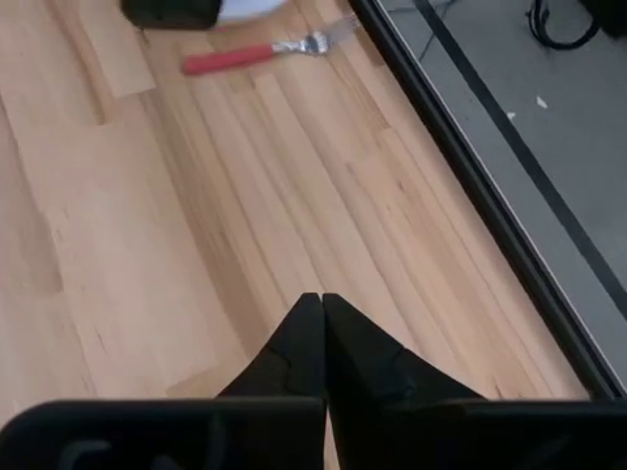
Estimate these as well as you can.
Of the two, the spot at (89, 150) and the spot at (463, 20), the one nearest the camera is the spot at (89, 150).
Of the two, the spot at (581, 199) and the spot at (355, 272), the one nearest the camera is the spot at (355, 272).
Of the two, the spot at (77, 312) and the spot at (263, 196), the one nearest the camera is the spot at (77, 312).
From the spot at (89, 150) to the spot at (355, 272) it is 26.6cm.
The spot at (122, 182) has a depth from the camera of 36.7cm.
